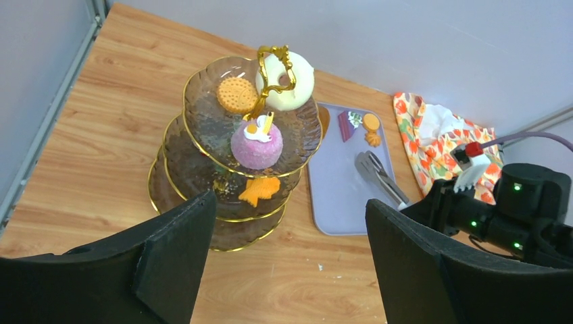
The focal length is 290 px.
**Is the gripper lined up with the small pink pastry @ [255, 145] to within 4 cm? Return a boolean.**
false

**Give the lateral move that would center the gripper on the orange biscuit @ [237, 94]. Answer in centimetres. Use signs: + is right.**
-6.5

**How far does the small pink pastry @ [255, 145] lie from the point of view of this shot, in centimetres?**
29.6

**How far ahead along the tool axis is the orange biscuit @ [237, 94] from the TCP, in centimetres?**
19.3

